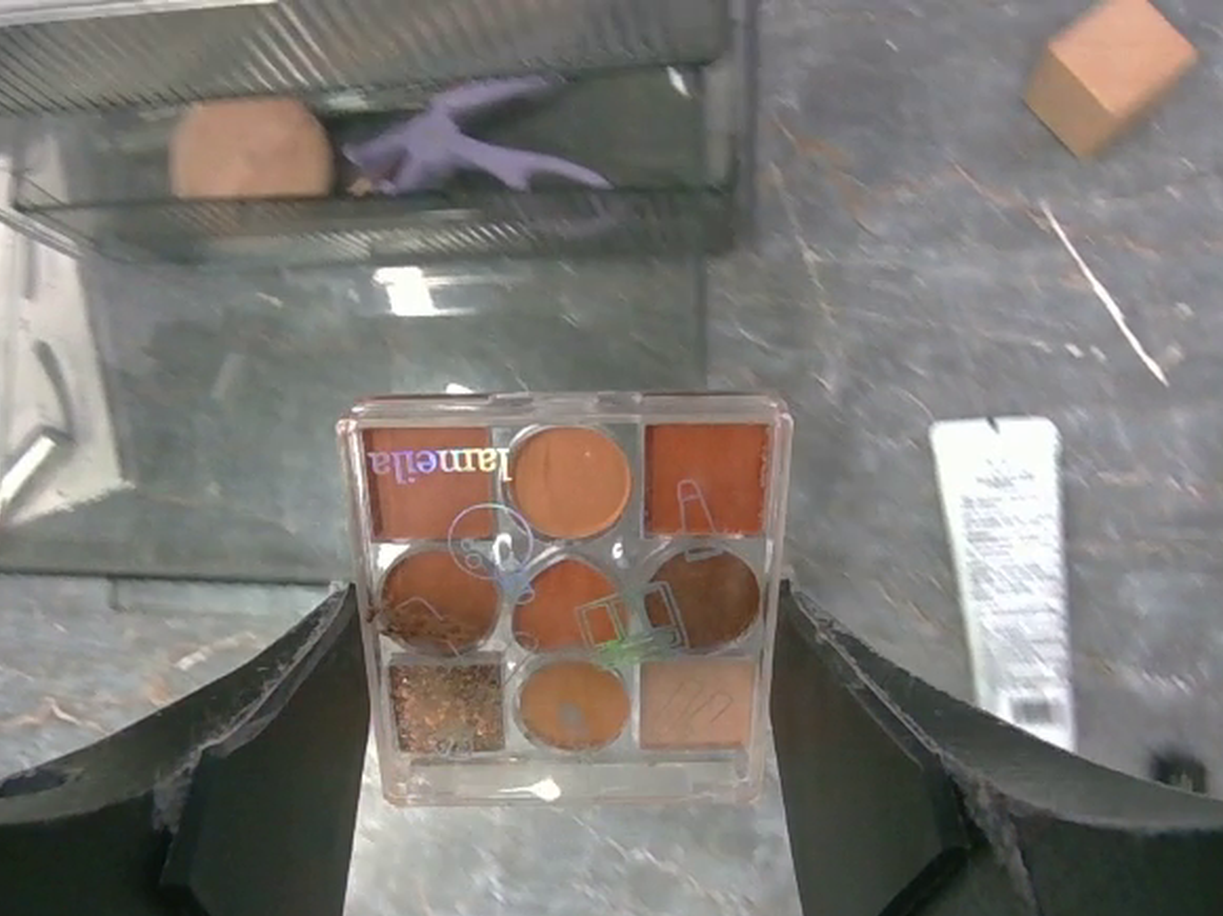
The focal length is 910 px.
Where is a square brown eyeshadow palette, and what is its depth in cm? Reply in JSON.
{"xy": [565, 596], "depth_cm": 13.8}
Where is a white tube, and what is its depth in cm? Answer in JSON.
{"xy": [1003, 571], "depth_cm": 27.4}
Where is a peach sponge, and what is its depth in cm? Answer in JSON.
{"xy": [249, 148], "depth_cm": 32.1}
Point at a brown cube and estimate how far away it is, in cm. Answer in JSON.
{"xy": [1114, 70], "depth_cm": 26.7}
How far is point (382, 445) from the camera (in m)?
0.131
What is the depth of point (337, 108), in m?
0.321
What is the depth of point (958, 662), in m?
0.287
